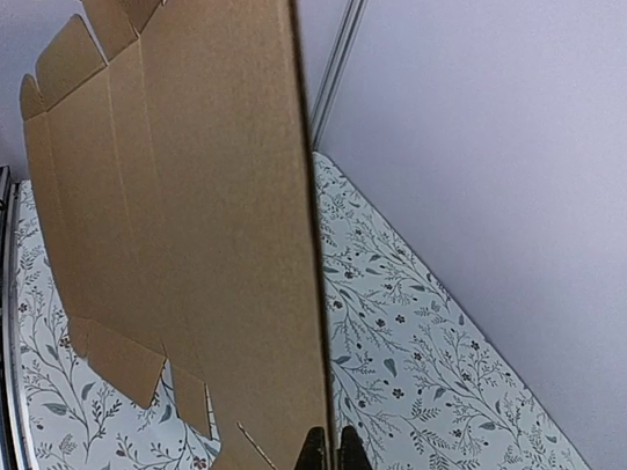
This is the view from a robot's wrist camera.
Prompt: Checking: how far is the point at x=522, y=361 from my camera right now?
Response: Approx. 59.1 centimetres

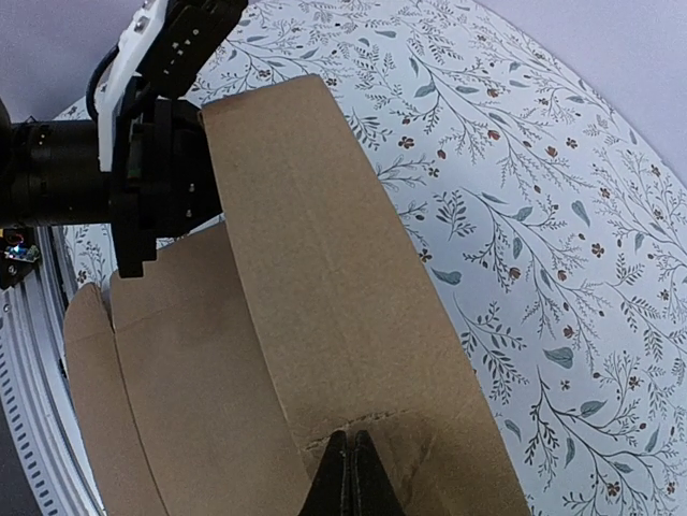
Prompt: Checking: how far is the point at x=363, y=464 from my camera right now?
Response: Approx. 7.3 centimetres

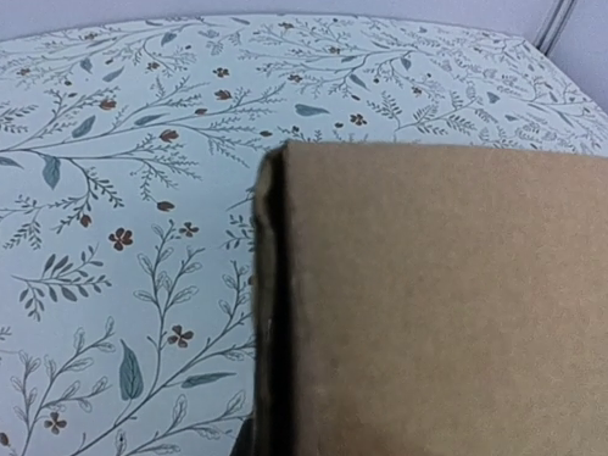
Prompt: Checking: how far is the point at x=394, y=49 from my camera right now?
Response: Approx. 49.0 centimetres

